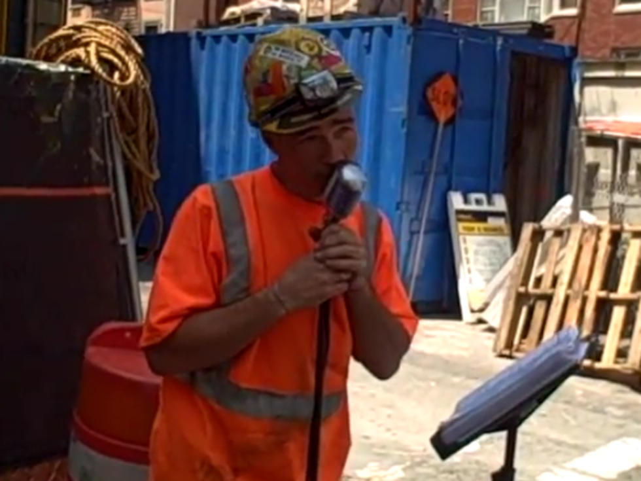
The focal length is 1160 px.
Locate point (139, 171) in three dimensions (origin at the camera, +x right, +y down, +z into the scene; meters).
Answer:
(-0.77, -0.30, 4.98)

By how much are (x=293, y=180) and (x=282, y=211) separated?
6 centimetres

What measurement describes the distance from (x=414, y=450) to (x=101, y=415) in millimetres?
3330

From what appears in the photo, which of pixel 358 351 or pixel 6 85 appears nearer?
pixel 358 351

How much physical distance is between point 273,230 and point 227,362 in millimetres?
245

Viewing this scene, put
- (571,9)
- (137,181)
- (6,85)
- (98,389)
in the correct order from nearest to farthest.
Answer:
(98,389), (6,85), (137,181), (571,9)

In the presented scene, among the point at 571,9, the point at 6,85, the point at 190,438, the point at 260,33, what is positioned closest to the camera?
the point at 190,438

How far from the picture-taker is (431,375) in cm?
772

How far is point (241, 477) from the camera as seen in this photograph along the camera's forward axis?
6.81 ft

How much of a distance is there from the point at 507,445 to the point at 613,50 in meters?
28.5

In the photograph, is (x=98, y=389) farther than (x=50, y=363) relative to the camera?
No

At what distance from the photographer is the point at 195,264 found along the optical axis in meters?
2.01

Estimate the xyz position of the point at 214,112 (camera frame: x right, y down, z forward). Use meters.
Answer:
(-1.08, -1.30, 11.82)

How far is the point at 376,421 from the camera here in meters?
6.40

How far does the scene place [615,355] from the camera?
7742 mm

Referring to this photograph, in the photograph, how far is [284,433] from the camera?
207 cm

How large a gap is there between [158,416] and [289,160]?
0.56 meters

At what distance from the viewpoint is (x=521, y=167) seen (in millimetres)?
11625

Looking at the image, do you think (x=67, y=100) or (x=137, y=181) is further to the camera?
(x=137, y=181)

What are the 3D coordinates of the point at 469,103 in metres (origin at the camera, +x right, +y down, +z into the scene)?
(1.35, -1.24, 10.47)

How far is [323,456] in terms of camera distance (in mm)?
2152

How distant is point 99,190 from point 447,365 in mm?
4256

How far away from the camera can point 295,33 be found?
6.67 feet
